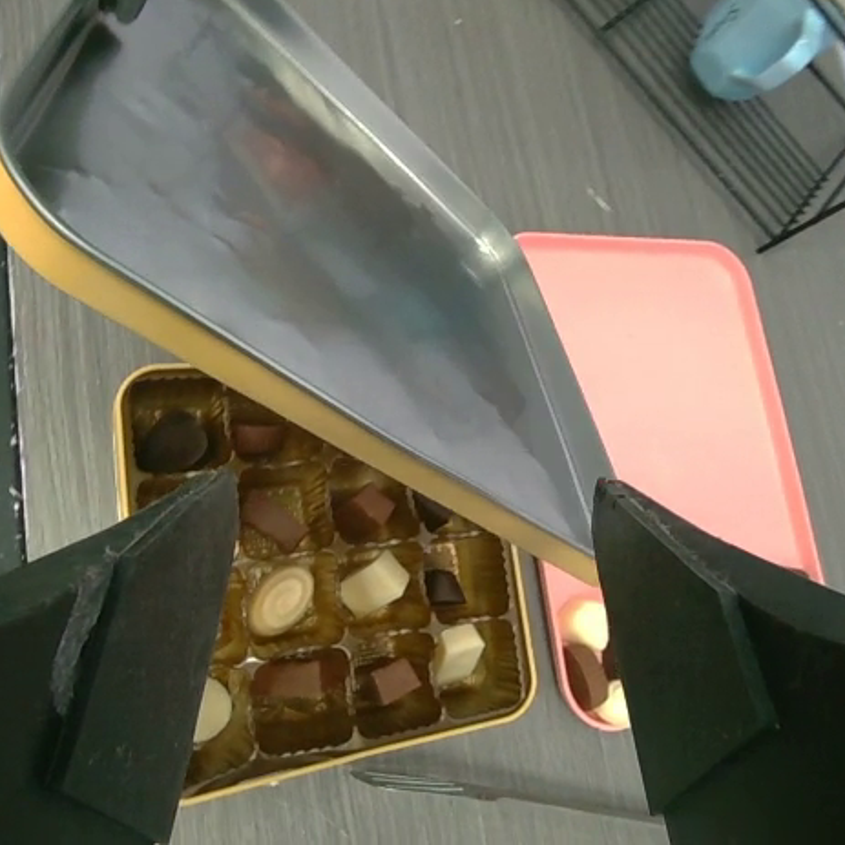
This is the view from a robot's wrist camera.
Relative to the camera, the pink tray seen at (656, 316) sits at a depth of fifty centimetres.
The breadth of the chocolate seen at (174, 444) is about three centimetres.
